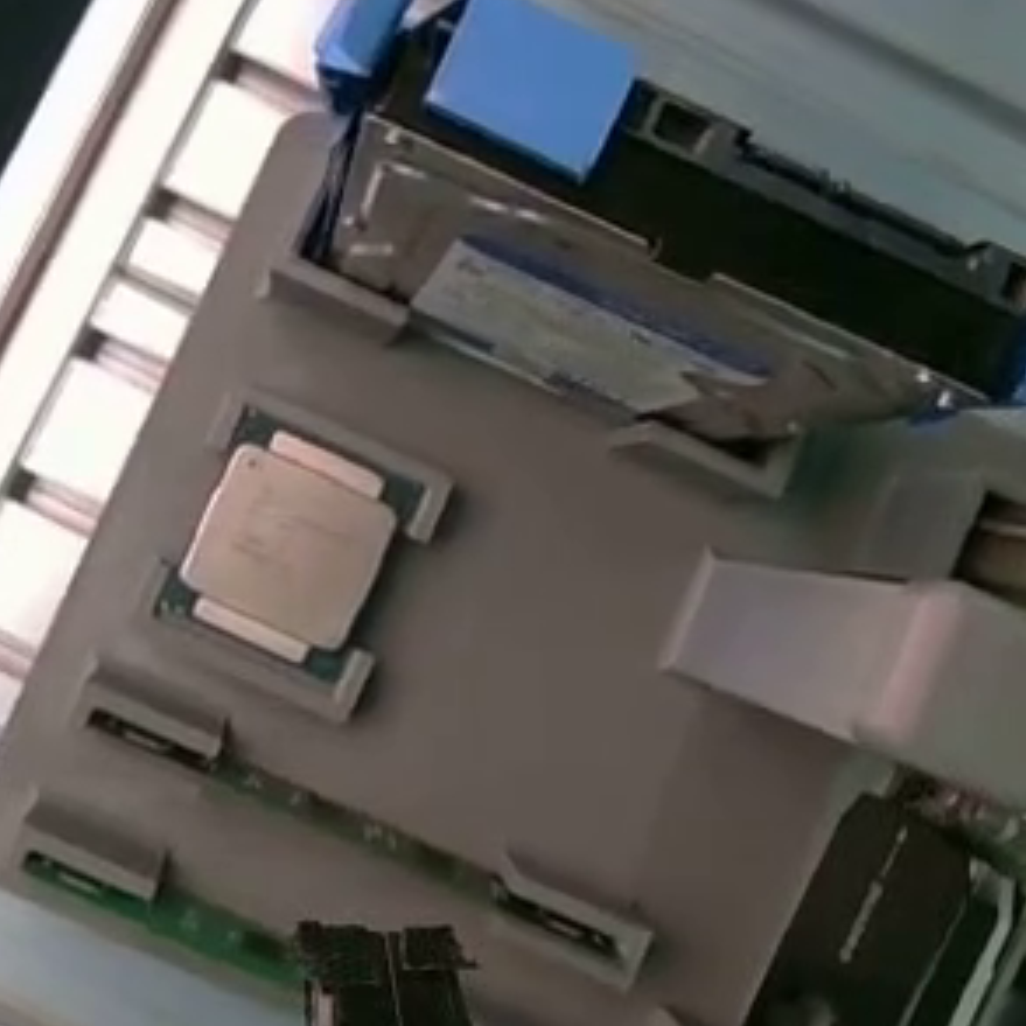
**Question:** In this image, is the square metal-capped processor chip near [292, 548] narrower than 20 millimeters?
**Answer:** no

**Question:** How far from the camera would you say the square metal-capped processor chip near [292, 548] is?
**Answer:** 328 millimeters

